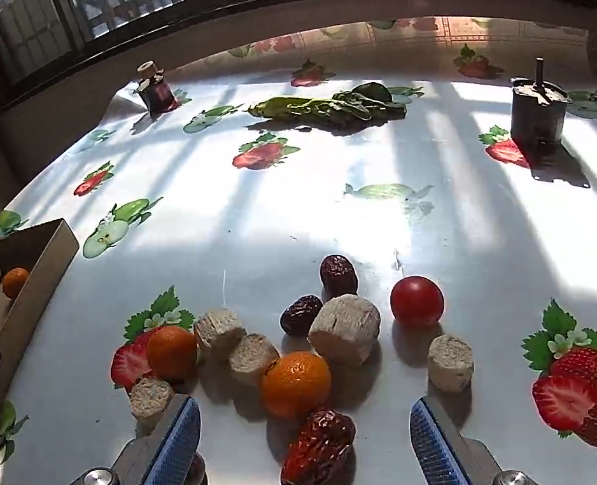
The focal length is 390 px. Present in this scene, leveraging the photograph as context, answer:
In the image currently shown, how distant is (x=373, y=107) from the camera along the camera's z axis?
42.4 centimetres

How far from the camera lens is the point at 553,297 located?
0.21m

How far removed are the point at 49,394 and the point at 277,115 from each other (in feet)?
1.31

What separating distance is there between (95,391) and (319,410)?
161mm

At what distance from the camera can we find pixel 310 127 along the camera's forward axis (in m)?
0.45

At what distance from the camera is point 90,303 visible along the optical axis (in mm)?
297

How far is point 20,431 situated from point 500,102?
0.60 meters

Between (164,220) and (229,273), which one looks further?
(164,220)

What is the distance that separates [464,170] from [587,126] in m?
0.21

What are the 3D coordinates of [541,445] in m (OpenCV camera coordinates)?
(0.119, 0.094, 0.143)

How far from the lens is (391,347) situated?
209mm

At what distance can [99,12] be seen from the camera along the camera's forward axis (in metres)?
1.34

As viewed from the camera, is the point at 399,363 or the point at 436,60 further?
the point at 436,60

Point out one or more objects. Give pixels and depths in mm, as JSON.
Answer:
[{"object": "red tomato", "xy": [417, 301], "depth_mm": 201}, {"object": "cardboard box", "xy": [45, 253], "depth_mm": 314}, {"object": "dark metal cup", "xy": [538, 114], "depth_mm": 313}, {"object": "dark jar", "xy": [158, 93], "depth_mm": 663}]

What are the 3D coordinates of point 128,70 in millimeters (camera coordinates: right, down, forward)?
(-666, -705, 1354)

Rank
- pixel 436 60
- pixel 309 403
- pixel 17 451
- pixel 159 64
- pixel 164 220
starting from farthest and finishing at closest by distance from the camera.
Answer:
pixel 159 64
pixel 436 60
pixel 164 220
pixel 17 451
pixel 309 403

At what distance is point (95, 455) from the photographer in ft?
0.62

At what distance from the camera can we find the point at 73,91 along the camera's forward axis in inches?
56.47
